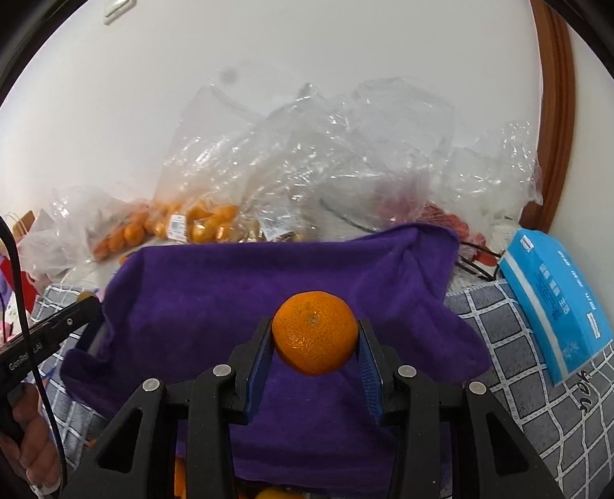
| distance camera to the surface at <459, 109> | 27.3 cm |
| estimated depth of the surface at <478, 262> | 23.9 cm |
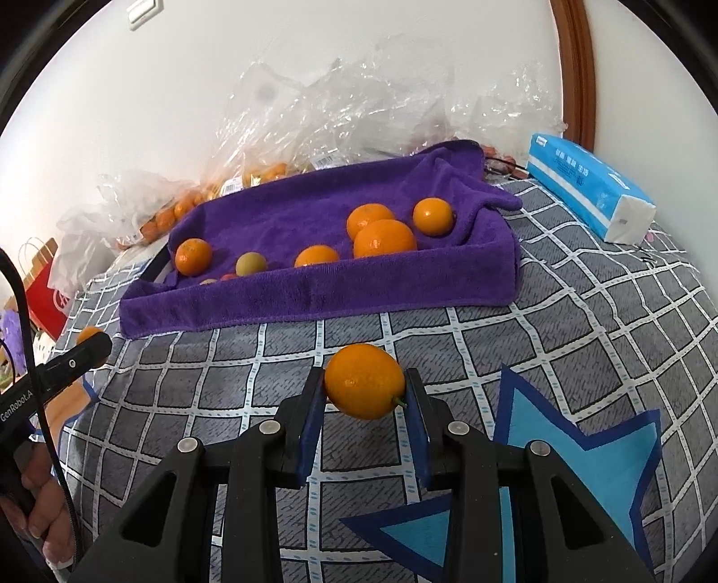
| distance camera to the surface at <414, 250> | 15.8 cm |
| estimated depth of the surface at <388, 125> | 29.4 cm |
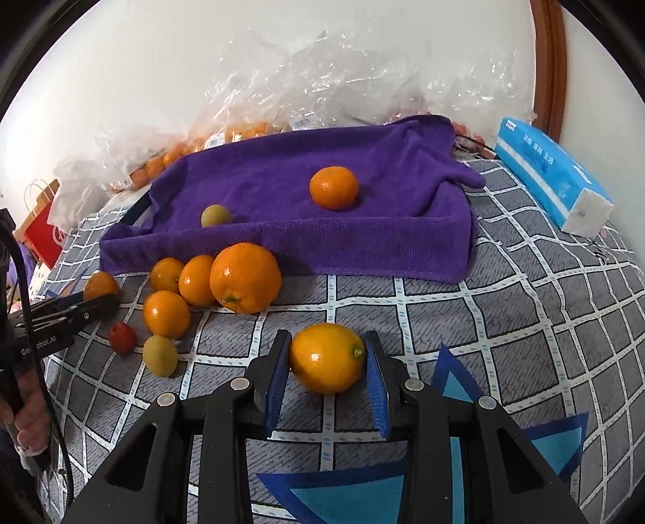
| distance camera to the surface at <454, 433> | 6.2 cm |
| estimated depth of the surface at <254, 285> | 12.9 cm |
